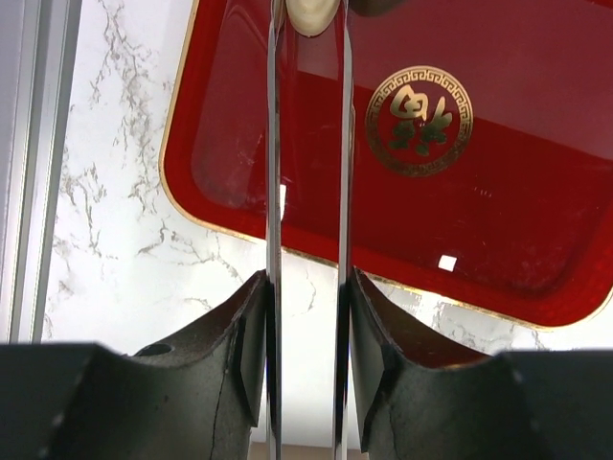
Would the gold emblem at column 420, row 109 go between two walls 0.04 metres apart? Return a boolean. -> False
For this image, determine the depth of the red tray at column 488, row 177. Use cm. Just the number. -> 20
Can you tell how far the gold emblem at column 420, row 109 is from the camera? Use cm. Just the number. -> 19
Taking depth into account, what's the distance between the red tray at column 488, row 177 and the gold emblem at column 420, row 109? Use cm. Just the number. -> 5
